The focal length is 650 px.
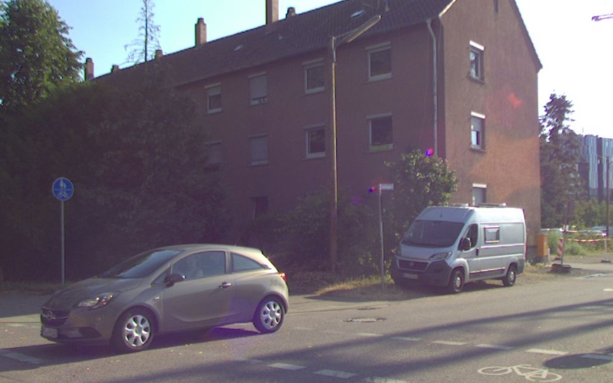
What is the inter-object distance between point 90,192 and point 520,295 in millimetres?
12777

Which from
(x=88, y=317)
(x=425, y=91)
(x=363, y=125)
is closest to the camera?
(x=88, y=317)

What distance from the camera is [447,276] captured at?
58.8ft

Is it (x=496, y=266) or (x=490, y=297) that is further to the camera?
(x=496, y=266)

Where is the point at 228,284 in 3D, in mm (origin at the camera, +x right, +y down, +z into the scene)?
(-1206, 1402, 9997)

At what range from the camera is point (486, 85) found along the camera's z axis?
26.9 metres

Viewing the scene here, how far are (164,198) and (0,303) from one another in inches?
246

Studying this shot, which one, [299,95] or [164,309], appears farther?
[299,95]

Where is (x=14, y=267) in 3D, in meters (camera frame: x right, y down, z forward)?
(-9.79, 2.47, 21.64)

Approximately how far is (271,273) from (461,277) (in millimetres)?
9309

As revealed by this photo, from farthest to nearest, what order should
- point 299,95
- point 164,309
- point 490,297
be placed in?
point 299,95
point 490,297
point 164,309

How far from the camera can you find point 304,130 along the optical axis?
28.5m

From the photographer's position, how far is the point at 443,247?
60.2 ft

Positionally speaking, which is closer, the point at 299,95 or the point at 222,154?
the point at 299,95

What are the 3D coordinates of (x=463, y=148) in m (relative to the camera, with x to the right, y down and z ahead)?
(6.02, -1.59, 24.99)

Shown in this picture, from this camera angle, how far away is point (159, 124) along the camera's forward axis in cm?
2043

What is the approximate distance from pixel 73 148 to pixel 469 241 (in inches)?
503

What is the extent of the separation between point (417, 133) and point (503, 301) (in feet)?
33.6

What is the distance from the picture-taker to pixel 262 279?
1050cm

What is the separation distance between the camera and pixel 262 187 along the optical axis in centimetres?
2997

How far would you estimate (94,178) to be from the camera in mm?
21212

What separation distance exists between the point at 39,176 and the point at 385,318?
45.6 ft

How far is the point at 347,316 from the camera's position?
12737 mm
